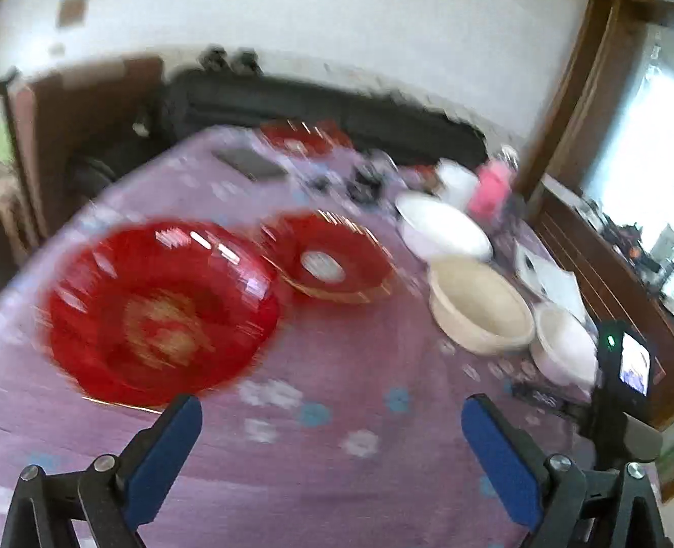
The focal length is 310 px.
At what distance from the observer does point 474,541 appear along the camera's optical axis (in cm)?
15.5

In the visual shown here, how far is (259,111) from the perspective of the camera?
4.515 ft

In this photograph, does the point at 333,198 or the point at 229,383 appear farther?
the point at 333,198

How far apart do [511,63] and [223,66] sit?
5.476 ft

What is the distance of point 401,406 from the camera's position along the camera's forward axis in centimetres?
24.5

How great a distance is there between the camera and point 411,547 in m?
0.149

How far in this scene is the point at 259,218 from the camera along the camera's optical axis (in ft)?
1.358

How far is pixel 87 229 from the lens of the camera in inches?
11.43

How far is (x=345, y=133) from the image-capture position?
1.462 m

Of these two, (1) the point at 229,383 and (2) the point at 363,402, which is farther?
(2) the point at 363,402

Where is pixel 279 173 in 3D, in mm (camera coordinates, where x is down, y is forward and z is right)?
(-183, 540, -104)

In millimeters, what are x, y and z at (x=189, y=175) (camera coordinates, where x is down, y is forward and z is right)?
(-166, 454, -239)

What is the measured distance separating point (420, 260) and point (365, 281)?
0.402 ft

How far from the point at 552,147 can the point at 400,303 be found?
175.6 cm

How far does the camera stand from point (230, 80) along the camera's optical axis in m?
1.314

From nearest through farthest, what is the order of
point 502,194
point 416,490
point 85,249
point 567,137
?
point 416,490, point 85,249, point 502,194, point 567,137

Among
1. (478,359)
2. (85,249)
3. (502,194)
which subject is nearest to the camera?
(85,249)

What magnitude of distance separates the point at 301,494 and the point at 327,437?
4.9 centimetres

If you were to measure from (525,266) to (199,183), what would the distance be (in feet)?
2.002

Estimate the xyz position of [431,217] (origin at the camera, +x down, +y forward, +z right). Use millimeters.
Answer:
(-92, 480, 151)

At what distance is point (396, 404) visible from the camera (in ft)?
0.806

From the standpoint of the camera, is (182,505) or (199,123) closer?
(182,505)

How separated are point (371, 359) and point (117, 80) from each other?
1.646 meters
